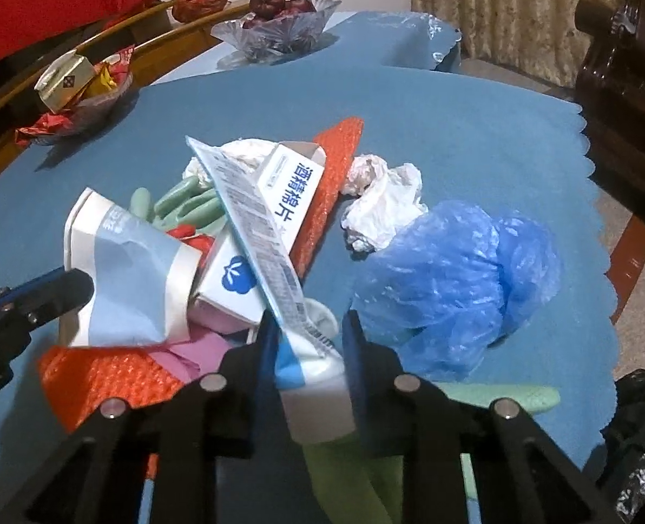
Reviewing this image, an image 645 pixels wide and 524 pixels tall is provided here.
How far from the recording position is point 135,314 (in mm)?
142

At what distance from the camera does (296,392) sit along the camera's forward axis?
0.388ft

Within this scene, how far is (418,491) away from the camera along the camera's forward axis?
0.05m

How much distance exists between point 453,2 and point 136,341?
2.42 metres

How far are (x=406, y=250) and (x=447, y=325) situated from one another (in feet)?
0.14

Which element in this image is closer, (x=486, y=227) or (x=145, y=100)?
(x=486, y=227)

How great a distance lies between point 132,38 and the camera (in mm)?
904

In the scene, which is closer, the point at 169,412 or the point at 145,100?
the point at 169,412

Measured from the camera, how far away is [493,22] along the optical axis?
4.690ft

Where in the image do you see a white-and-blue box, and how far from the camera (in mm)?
[308,373], 118 mm

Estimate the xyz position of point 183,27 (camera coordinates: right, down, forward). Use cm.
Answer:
(-53.7, -90.5, 96.4)

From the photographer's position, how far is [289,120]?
1.149 feet

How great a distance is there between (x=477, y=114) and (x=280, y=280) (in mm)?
289

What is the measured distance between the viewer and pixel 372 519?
10.6cm

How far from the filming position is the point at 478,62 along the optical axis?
5.389 feet

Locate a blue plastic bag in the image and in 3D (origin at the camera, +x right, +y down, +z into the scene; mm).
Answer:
[459,276], at (62, 7, 141)

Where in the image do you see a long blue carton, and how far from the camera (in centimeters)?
(249,233), 14.1 centimeters

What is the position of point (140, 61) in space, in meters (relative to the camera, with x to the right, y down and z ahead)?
(-0.679, -0.743, 0.938)

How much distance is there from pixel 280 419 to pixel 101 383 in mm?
98

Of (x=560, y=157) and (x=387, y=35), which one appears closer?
(x=560, y=157)
